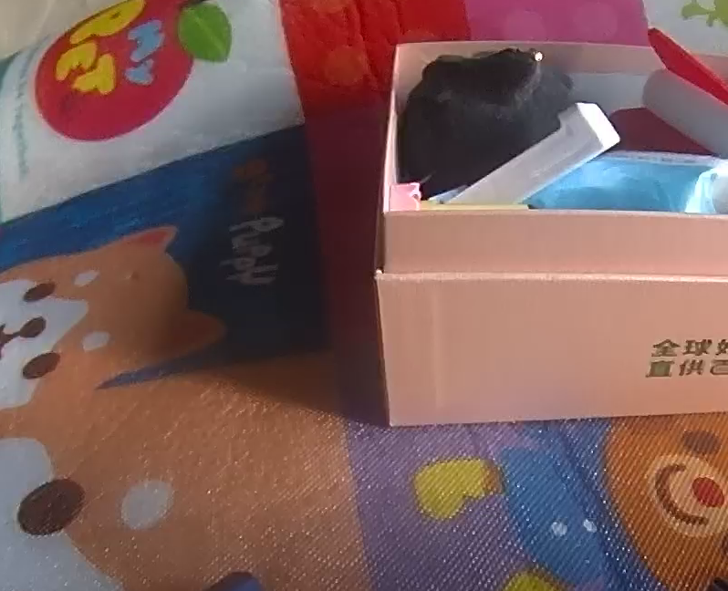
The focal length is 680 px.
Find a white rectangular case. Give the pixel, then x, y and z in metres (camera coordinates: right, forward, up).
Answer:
(545,160), at (0.056, 0.211, 0.044)

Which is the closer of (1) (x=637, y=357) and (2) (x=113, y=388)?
(1) (x=637, y=357)

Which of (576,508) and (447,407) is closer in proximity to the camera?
(576,508)

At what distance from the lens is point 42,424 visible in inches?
8.48

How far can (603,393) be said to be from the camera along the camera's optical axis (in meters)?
0.184

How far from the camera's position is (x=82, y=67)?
386mm

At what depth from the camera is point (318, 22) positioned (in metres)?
0.362

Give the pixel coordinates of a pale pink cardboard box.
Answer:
(681, 329)

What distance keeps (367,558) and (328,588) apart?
0.012m

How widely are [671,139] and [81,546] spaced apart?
0.275 meters

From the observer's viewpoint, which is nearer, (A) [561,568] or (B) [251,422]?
(A) [561,568]

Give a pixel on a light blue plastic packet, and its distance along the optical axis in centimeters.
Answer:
(627, 188), 20.8 centimeters

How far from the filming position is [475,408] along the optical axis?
189 mm

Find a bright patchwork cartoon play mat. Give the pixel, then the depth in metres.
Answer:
(116, 457), 0.197 metres

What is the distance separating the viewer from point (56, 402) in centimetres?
22.5

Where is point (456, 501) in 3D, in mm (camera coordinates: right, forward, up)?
(23, 170, -53)

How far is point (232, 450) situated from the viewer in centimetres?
19.5

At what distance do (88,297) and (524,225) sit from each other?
20.3cm

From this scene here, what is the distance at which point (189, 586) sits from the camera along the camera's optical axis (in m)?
0.155

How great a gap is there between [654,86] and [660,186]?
11.1 cm

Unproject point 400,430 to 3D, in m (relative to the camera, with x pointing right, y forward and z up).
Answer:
(0.010, 0.194, -0.039)
